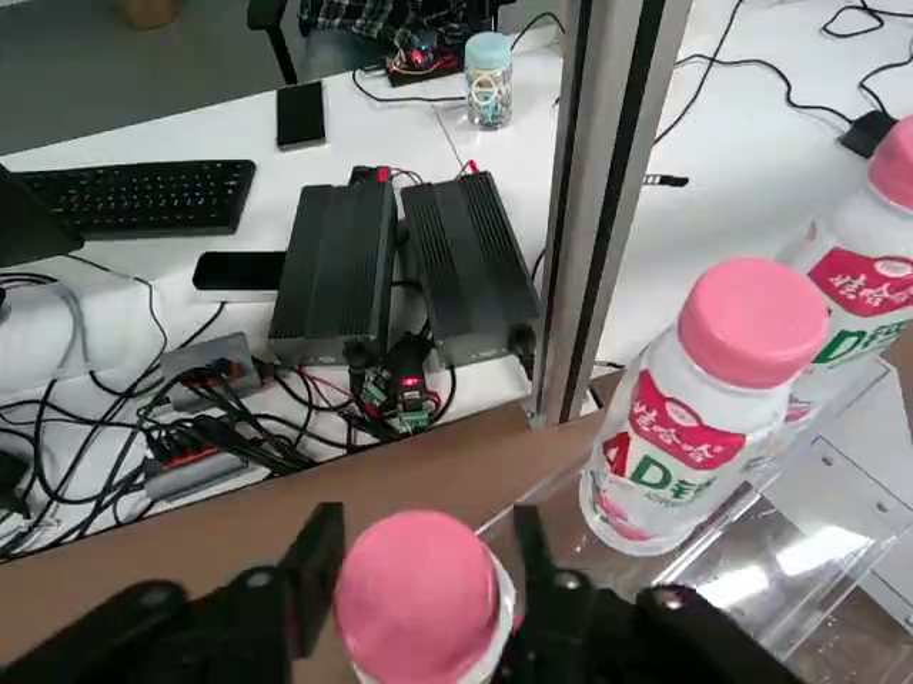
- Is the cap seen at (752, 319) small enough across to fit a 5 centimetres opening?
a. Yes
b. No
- a
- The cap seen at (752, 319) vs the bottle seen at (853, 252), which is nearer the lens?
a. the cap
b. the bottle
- a
